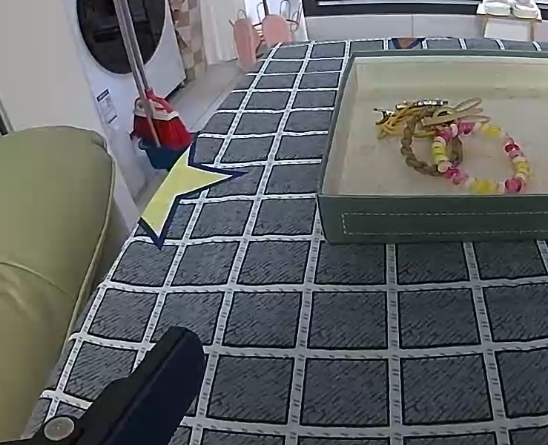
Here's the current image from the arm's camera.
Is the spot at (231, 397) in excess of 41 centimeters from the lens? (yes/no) No.
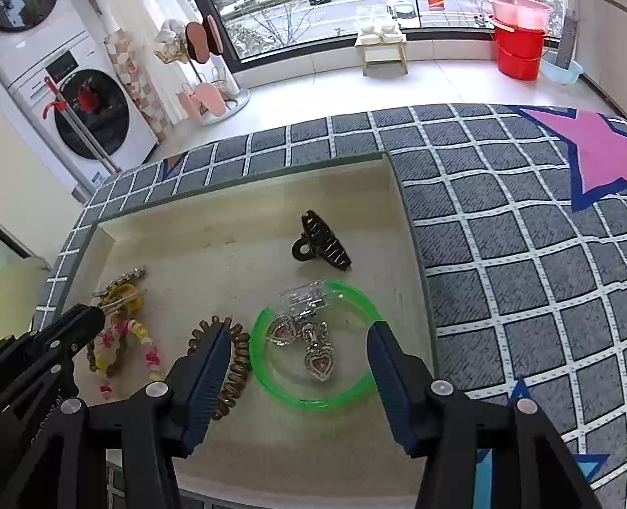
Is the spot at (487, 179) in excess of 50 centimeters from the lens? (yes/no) No.
